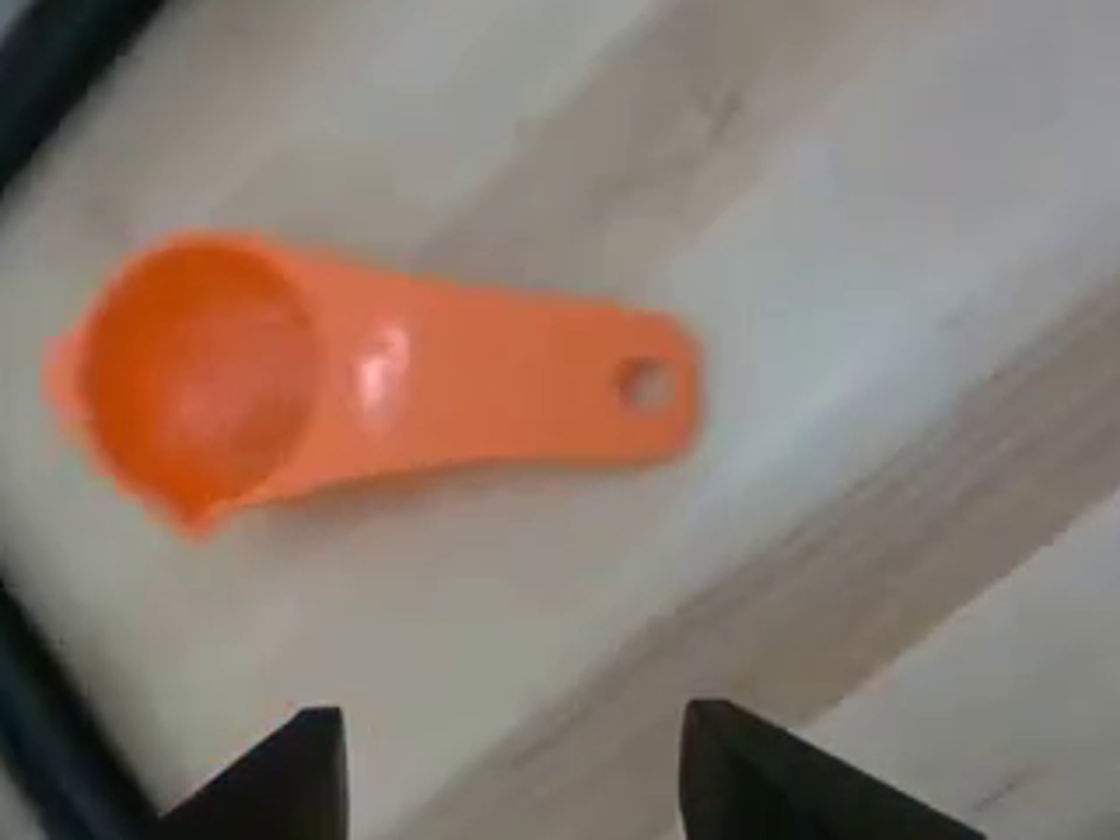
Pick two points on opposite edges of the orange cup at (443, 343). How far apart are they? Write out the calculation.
Real size ≈ 12.9 cm
Opposite edges: (62, 403), (657, 311)
Size in the image = sqrt((657 - 62)^2 + (403 - 311)^2) = 602 px
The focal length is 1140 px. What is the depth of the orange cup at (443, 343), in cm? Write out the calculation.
Distance from the camera = focal length * real size / size in the image = 1140 * 12.9 / 602 = 24.4 cm
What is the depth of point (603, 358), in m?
0.23
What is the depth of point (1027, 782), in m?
0.21
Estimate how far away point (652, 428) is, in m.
0.23
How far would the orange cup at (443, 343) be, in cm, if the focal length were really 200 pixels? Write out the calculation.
Distance from the camera = focal length * real size / size in the image = 200 * 12.9 / 602 = 4.3 cm
